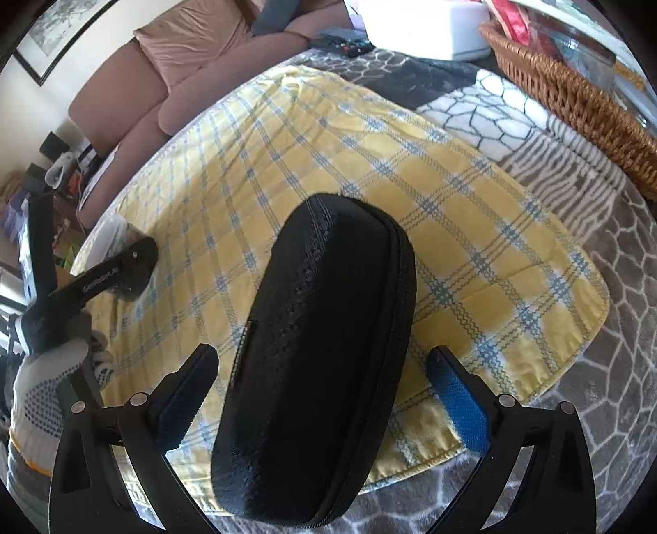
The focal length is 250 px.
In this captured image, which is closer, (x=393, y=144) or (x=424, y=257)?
(x=424, y=257)

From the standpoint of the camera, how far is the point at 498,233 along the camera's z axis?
4.65 inches

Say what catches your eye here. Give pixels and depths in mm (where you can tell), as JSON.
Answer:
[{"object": "black zipped case", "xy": [316, 357], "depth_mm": 72}, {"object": "wicker basket", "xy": [575, 95]}]

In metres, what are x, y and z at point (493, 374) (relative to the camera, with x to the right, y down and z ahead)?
(0.082, 0.049, 0.093)

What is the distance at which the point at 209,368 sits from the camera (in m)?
0.10

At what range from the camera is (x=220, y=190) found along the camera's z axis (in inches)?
9.00

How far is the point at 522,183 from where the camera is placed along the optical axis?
12.3 centimetres

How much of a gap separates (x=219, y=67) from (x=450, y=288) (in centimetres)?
105.3

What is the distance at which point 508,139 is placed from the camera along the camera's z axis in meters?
0.14

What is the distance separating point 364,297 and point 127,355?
25.1cm

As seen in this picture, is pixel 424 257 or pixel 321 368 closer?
pixel 321 368

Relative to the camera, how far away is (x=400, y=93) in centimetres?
20.0

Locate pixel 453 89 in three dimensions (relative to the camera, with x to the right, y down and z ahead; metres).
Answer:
(0.134, -0.185, 0.180)

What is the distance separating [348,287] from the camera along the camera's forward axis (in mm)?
79

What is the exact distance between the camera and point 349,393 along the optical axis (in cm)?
7.2

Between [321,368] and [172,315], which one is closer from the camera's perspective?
[321,368]

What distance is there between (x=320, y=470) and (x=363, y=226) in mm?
84

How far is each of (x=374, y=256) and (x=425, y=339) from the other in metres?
0.06
